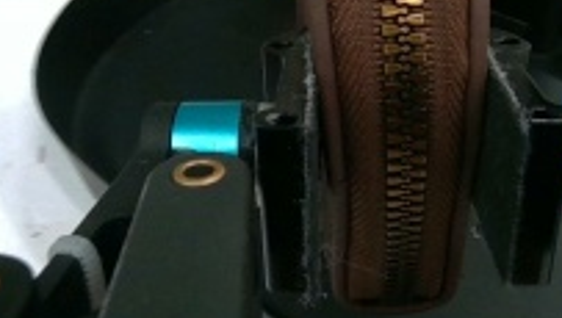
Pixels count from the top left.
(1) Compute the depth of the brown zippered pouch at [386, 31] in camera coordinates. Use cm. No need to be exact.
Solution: About 9 centimeters.
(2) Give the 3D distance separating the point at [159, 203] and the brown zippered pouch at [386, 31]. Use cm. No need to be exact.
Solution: About 4 centimeters.
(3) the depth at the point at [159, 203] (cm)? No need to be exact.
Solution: About 7 centimeters.
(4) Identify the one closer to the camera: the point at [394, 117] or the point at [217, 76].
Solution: The point at [394, 117].
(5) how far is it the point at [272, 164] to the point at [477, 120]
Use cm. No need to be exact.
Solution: About 4 centimeters.
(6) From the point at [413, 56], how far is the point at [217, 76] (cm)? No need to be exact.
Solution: About 15 centimeters.
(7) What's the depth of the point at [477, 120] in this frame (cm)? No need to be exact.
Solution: About 10 centimeters.
